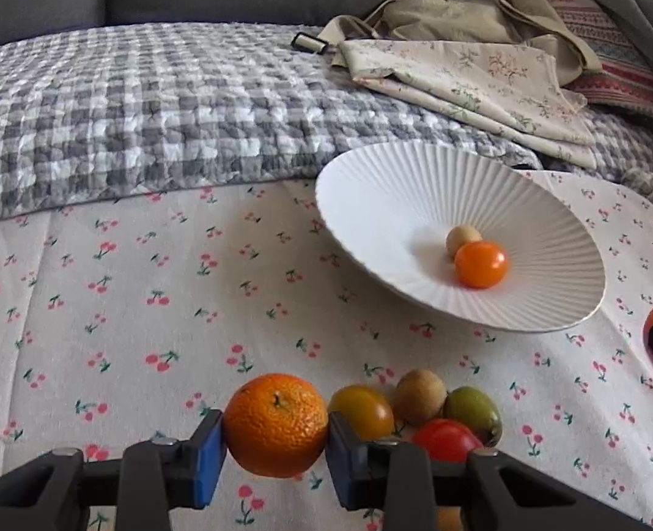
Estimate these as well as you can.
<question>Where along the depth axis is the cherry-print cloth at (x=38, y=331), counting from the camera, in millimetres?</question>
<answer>232</answer>
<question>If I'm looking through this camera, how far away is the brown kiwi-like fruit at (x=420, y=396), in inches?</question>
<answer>8.4</answer>
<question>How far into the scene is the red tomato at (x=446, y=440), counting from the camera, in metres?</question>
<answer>0.185</answer>
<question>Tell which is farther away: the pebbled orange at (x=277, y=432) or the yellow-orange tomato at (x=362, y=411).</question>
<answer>yellow-orange tomato</answer>
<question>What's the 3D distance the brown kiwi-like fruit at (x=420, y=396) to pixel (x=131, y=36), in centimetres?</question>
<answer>67.1</answer>
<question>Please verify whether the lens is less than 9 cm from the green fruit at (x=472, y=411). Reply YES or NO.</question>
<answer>NO.</answer>
